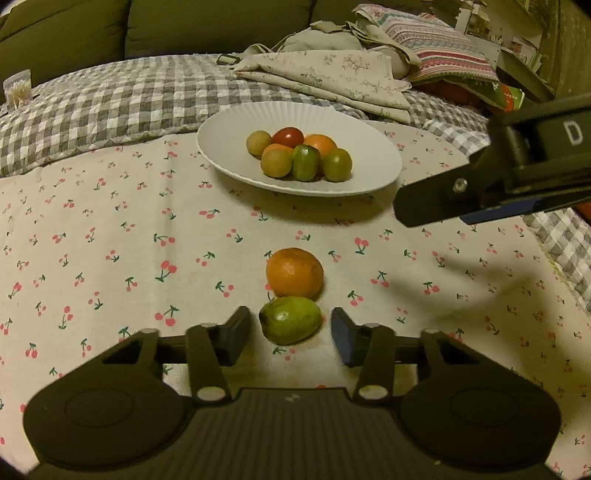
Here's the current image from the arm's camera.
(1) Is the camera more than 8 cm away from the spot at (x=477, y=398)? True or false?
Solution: False
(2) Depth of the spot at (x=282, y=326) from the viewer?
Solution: 14.6 cm
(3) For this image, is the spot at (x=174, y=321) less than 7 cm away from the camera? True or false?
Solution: False
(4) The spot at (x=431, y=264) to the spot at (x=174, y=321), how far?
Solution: 20.6 cm
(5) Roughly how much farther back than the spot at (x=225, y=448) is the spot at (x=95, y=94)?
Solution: 23.3 cm
